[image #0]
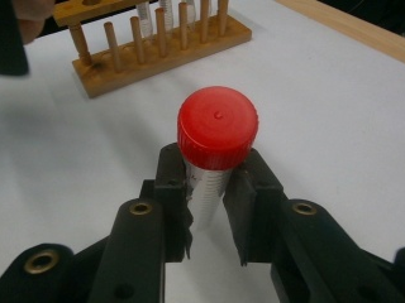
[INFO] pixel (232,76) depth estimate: 347 mm
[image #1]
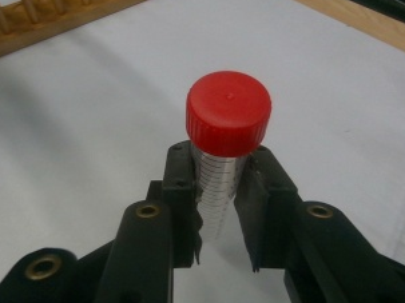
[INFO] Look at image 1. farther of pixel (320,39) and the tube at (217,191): pixel (320,39)
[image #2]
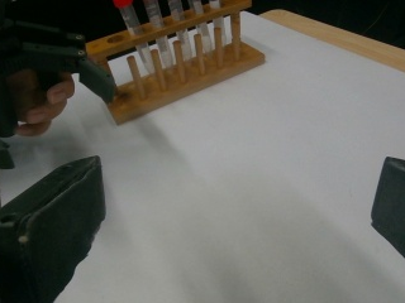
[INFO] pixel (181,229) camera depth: 243 mm
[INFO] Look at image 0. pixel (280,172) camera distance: 258 mm
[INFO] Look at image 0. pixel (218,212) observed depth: 230 mm
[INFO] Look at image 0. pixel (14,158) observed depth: 259 mm
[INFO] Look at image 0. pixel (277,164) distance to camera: 263 mm
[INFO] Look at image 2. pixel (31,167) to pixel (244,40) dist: 382 mm
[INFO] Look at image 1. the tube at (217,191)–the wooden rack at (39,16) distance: 330 mm
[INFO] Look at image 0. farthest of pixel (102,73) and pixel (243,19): pixel (243,19)
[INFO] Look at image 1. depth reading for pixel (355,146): 245 mm
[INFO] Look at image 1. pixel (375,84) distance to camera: 290 mm
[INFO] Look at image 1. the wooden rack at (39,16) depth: 309 mm
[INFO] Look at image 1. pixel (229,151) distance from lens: 66 mm
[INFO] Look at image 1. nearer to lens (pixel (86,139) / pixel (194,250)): pixel (194,250)
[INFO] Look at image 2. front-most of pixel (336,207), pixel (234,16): pixel (336,207)
